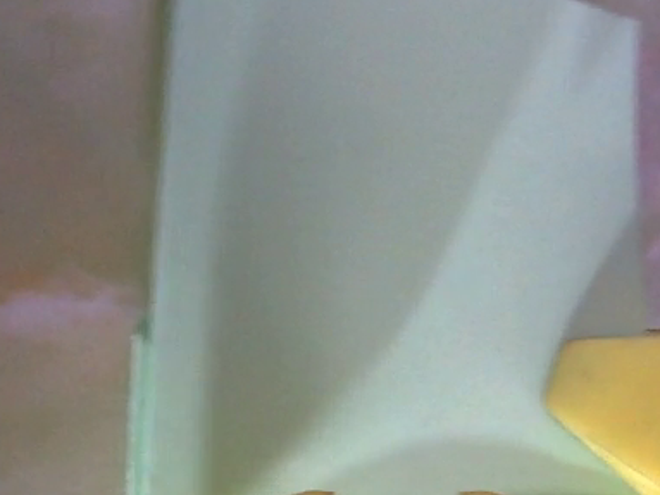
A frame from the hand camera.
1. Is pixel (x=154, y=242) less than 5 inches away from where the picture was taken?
yes
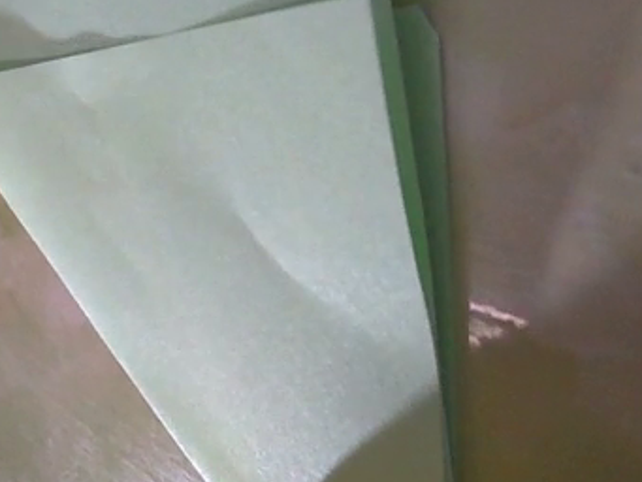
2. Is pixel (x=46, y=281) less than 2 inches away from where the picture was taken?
no
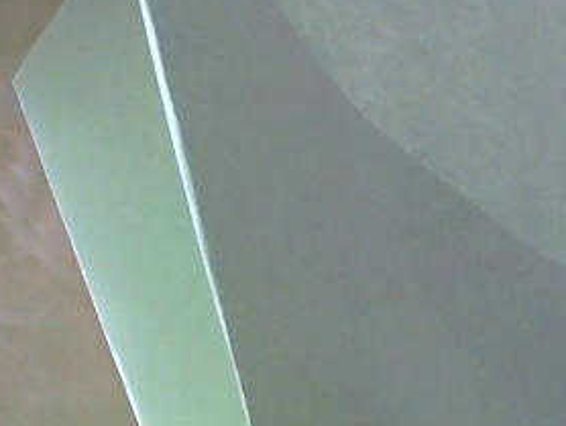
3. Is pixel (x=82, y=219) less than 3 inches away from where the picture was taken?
no
